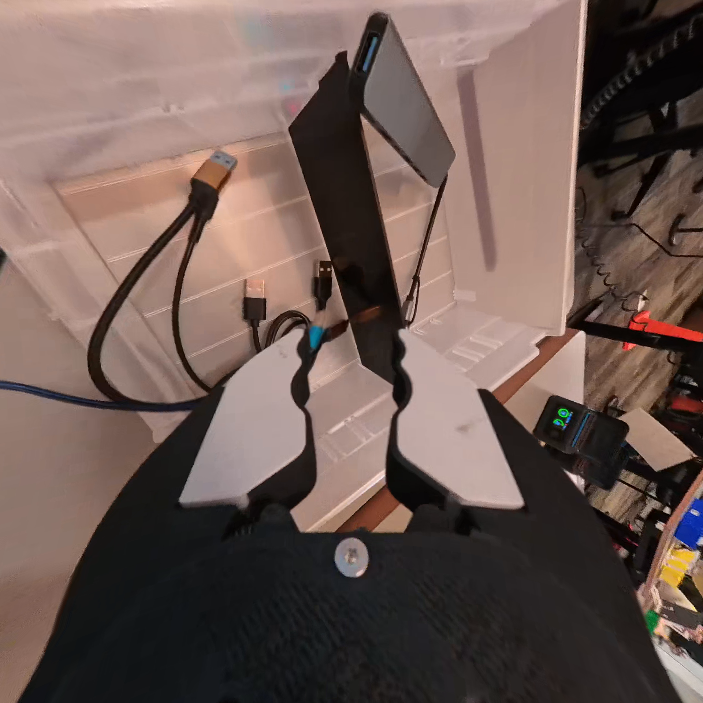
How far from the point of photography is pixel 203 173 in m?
0.170

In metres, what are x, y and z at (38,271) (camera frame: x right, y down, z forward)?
(-0.125, -0.032, 0.118)

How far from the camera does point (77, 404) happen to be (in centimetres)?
17.6

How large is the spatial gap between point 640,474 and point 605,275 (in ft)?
5.244

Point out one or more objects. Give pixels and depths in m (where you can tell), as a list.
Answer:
- teal plug (316, 337)
- translucent white tray (494, 342): 0.257 m

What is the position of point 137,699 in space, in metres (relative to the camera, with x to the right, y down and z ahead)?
(-0.027, 0.043, 0.037)

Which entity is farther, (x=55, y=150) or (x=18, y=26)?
(x=55, y=150)

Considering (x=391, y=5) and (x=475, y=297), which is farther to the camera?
(x=475, y=297)

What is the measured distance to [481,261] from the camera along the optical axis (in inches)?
10.79

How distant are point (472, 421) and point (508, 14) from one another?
201mm

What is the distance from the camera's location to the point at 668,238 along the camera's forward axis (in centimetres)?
238.2

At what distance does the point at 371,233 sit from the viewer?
0.166 metres

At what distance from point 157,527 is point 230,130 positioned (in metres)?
0.189

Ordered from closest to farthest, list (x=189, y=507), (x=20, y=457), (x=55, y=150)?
(x=189, y=507)
(x=55, y=150)
(x=20, y=457)

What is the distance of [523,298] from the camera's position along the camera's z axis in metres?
0.257

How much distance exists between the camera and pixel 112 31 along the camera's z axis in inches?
3.15

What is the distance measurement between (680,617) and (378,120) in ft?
16.607

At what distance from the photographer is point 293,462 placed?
7.0cm
